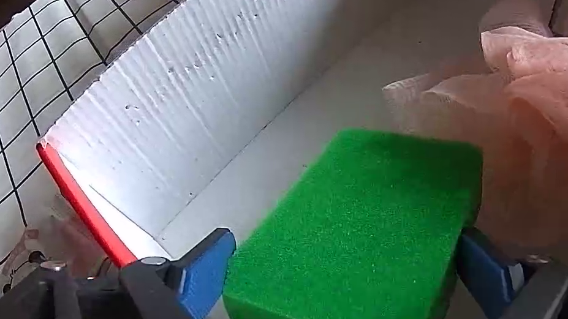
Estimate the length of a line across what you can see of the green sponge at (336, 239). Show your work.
Actual size ≈ 6.5 cm
Endpoints: (264, 218), (456, 276)
Size in the image = √((456 − 264)² + (276 − 218)²) = 201 px
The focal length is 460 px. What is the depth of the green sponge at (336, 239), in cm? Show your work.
Distance = focal length × actual size ÷ size in the image = 460 × 6.5 ÷ 201 = 14.9 cm
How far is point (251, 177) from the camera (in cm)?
25.4
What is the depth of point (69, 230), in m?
0.23
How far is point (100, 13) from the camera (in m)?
0.36
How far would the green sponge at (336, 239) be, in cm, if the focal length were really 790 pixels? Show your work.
Distance = focal length × actual size ÷ size in the image = 790 × 6.5 ÷ 201 = 25.5 cm
